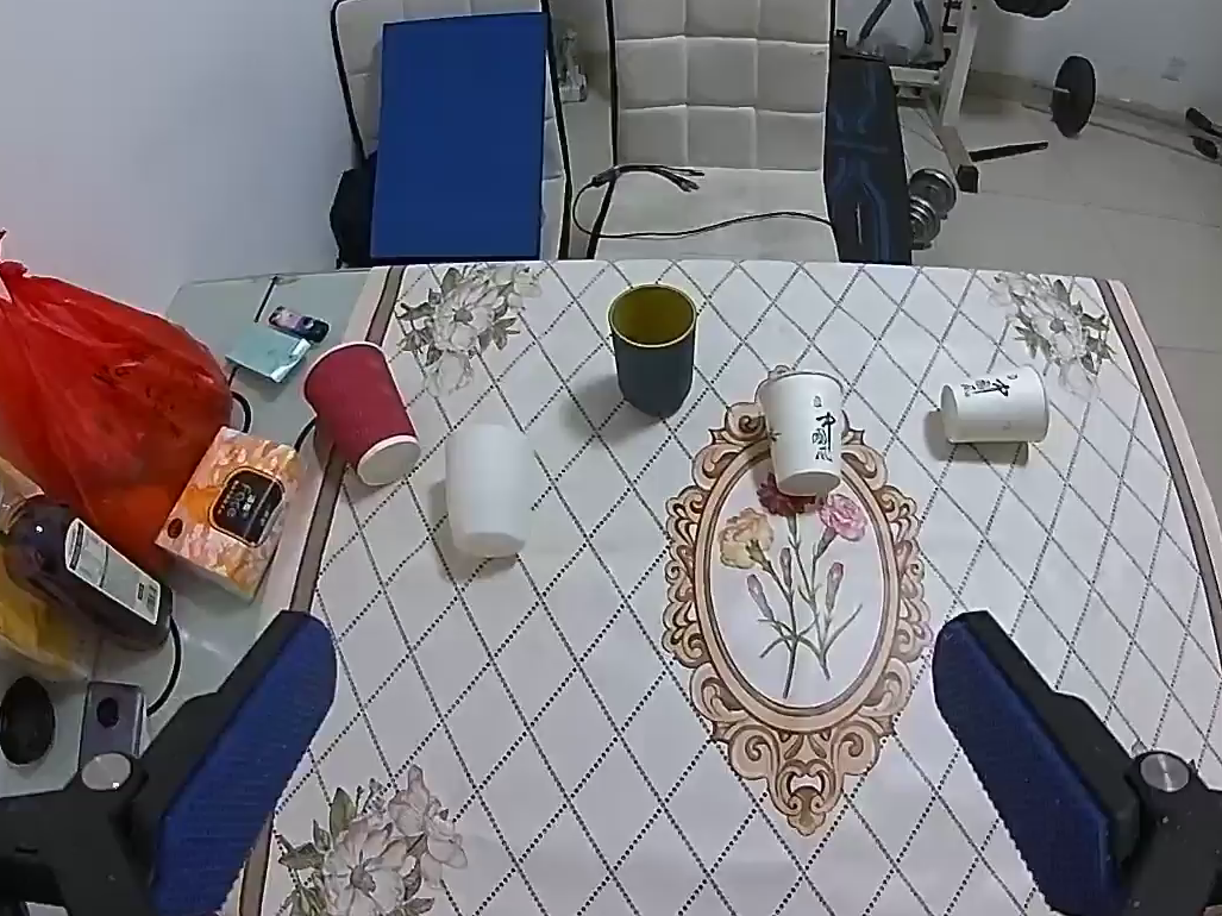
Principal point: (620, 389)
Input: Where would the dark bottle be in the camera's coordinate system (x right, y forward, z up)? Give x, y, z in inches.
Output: [-16.6, 17.3, -5.0]
